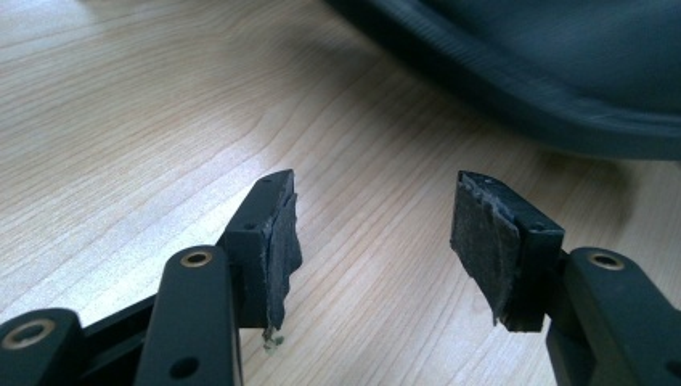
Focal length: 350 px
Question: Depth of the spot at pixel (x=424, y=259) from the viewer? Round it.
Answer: It's about 16 cm away.

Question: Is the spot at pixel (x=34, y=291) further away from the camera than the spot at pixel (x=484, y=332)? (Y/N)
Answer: N.

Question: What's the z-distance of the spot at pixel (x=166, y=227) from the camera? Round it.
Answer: Roughly 13 cm.

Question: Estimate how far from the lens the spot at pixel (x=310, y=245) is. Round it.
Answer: Looks like 14 cm.

